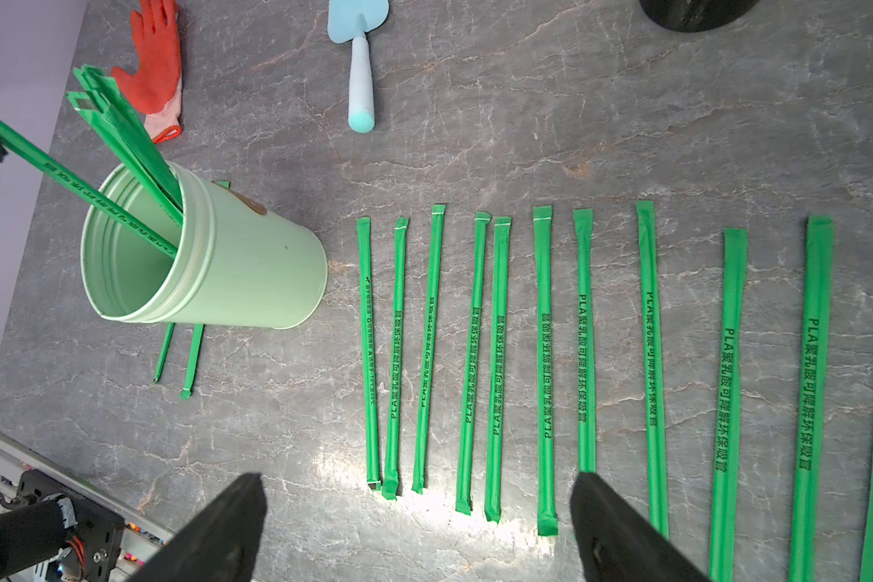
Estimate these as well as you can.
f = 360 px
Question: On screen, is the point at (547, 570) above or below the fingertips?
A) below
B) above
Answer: A

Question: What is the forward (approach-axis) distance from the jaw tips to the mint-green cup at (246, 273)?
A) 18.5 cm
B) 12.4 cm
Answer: A

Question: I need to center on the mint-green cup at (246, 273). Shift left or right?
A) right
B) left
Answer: B

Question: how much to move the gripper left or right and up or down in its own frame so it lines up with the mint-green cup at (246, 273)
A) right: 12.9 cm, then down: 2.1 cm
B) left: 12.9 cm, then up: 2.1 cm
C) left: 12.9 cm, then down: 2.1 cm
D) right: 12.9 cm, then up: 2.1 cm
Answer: C

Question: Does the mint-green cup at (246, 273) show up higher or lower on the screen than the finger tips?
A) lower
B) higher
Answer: B

